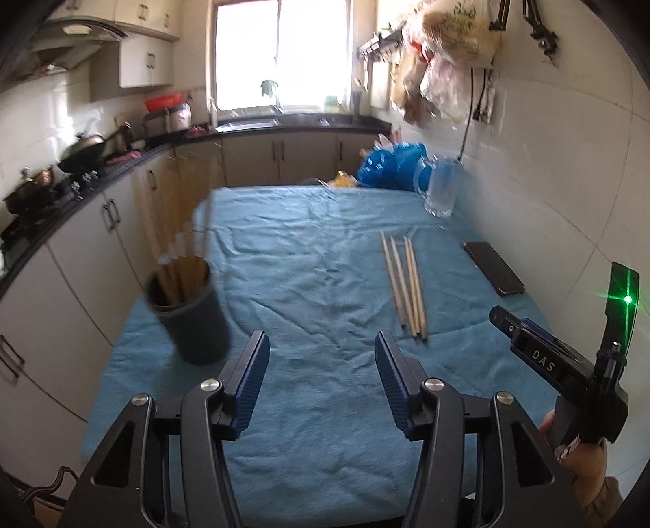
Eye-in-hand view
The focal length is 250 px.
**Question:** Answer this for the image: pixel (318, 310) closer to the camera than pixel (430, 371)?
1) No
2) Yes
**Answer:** 1

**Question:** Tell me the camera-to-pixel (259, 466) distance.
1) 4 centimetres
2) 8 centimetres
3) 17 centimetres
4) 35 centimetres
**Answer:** 3

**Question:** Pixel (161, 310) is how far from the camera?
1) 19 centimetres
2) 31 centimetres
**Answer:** 1

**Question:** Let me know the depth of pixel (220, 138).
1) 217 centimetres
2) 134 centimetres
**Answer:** 2

